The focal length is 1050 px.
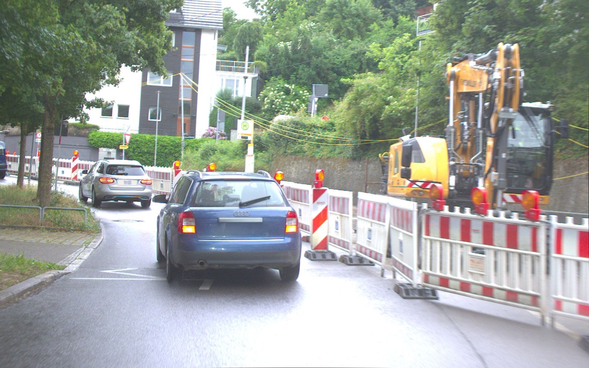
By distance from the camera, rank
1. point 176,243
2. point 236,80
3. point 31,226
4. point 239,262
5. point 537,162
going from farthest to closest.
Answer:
point 236,80
point 31,226
point 537,162
point 176,243
point 239,262

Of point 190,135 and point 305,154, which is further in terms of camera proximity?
point 190,135

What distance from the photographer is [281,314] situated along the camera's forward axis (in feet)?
35.7

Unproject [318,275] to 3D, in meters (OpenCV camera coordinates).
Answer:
(0.36, 1.32, 14.64)

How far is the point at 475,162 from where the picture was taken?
20.1m

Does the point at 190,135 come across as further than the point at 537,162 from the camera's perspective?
Yes

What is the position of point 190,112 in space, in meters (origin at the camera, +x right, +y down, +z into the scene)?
(-7.17, -4.70, 73.58)

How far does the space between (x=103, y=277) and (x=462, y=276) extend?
493 cm

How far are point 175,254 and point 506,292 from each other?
4.58 meters

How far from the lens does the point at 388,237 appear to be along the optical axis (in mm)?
14974

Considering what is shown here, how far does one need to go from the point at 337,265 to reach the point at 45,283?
4992 mm

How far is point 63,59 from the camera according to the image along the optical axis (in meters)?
13.2

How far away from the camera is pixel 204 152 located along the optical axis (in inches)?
2280

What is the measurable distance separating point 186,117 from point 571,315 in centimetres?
6422

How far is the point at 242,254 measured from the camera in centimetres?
1236

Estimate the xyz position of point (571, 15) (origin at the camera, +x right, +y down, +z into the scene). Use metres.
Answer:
(7.30, -4.30, 27.56)

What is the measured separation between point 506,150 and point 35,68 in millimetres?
7641

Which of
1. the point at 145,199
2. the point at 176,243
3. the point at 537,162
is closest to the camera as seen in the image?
the point at 176,243

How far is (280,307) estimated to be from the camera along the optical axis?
38.3 ft

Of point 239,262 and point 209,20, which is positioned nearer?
point 239,262

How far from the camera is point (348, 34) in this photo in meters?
79.7

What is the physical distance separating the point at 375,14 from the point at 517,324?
70645 millimetres

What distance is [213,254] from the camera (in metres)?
12.3
